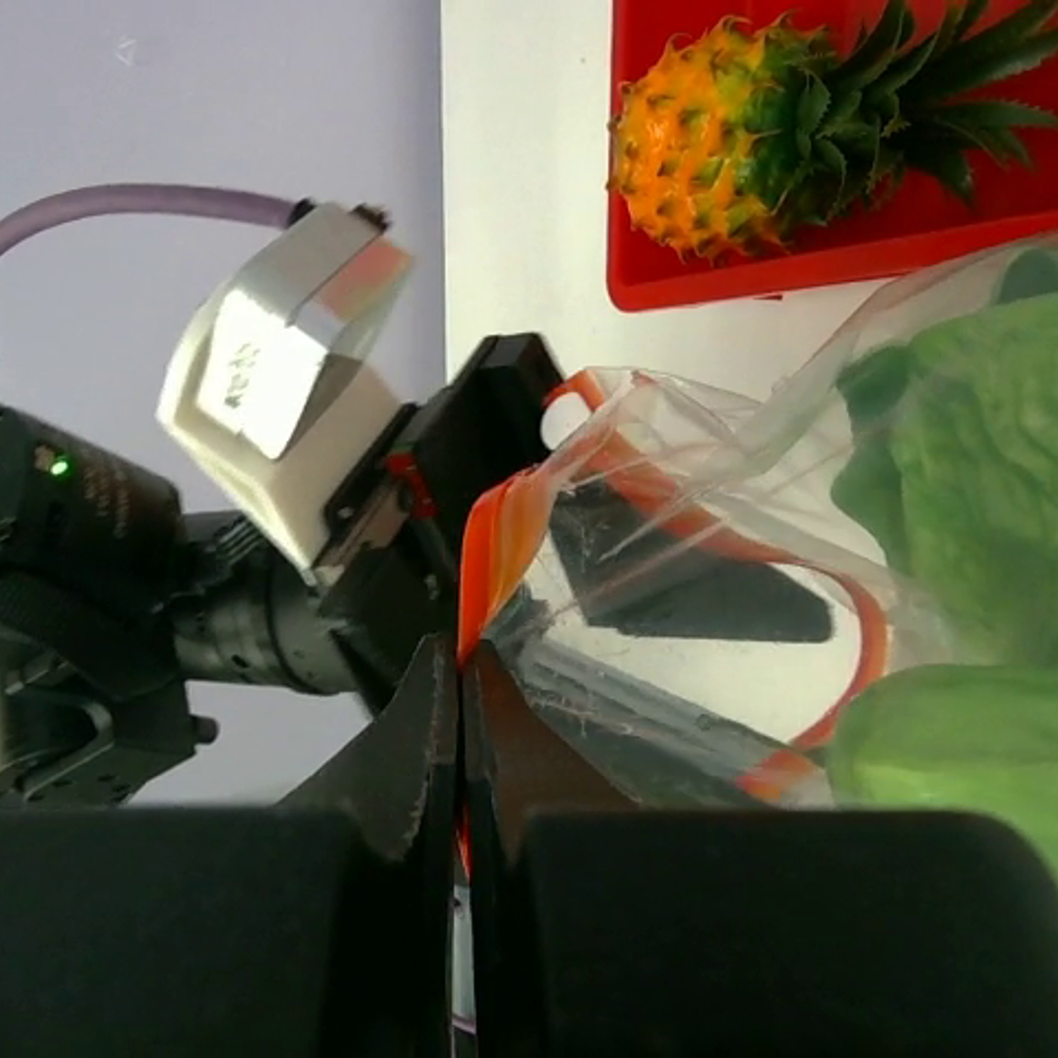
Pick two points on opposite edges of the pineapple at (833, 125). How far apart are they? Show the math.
Actual size: about 16.4 cm
Opposite edges: (614, 150), (1024, 105)
Size in the image = sqrt((1024 - 614)^2 + (150 - 105)^2) = 412 px
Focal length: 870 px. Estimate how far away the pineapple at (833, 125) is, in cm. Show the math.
Depth = focal length * actual size / size in the image = 870 * 16.4 / 412 = 34.6 cm
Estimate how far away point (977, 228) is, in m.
0.272
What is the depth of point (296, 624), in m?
0.238
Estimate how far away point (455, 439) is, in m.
0.226
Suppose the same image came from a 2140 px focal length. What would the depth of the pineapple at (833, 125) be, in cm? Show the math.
Depth = focal length * actual size / size in the image = 2140 * 16.4 / 412 = 85.2 cm
